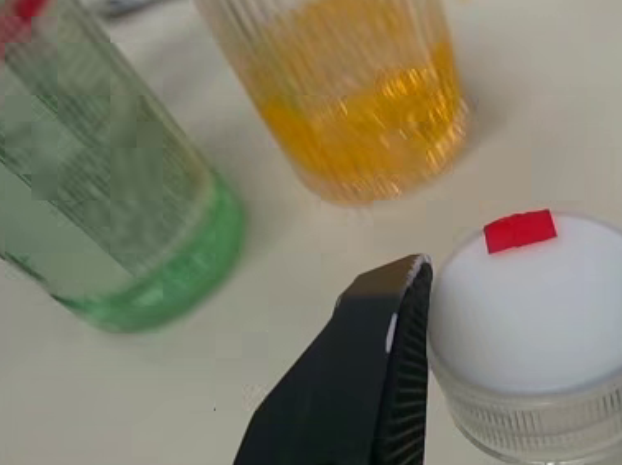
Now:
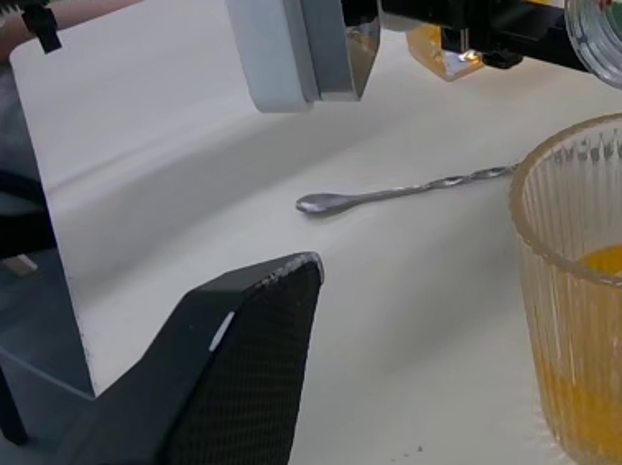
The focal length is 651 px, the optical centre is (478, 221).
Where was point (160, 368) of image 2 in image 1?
on the gripper
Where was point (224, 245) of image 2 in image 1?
hidden
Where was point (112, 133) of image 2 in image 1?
out of view
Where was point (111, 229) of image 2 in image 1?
out of view
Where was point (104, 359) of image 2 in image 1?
out of view
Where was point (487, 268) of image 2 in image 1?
hidden
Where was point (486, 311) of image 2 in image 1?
hidden
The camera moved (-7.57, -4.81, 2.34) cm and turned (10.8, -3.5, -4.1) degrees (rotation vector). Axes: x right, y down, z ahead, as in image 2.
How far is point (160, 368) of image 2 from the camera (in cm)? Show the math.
In image 1: it moves with the camera, so can't triangulate
Depth by eye: about 6.4 cm
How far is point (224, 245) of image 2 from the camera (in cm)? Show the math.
In image 1: hidden, so can't triangulate
Depth by eye: about 31.3 cm
